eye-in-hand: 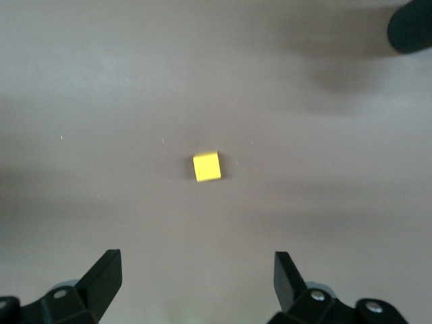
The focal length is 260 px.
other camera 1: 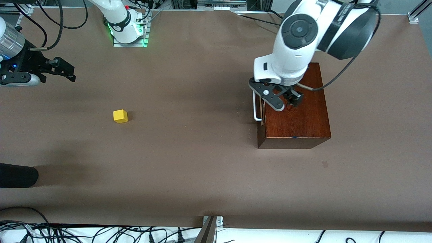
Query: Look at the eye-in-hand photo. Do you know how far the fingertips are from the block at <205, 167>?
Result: 365 mm
